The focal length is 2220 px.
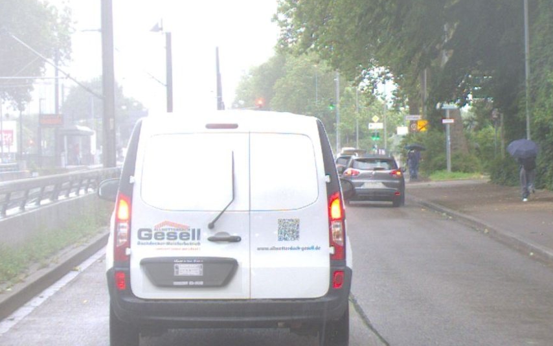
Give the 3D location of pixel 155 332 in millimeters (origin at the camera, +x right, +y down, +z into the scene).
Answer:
(-815, 1070, 15003)

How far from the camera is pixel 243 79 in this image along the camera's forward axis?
15.1m

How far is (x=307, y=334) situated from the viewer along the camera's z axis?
1503cm

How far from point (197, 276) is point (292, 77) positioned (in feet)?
4.88

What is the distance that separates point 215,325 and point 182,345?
32 centimetres

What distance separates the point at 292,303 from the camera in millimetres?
15000

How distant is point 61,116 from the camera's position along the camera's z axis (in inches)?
589

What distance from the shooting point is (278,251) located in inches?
591

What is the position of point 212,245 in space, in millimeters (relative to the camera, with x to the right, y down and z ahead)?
(-431, 486, 14989)

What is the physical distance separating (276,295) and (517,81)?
6037 centimetres

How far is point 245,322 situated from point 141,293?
743 mm

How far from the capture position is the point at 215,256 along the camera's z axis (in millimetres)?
15007

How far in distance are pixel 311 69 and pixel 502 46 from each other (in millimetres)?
62502

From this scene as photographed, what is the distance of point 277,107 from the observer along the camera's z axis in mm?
15064

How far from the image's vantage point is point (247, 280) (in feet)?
49.0

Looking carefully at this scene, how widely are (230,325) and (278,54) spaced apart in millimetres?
1845

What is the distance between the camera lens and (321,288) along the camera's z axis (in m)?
15.0

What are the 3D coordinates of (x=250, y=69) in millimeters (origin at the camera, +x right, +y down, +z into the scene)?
(-176, -700, 15101)
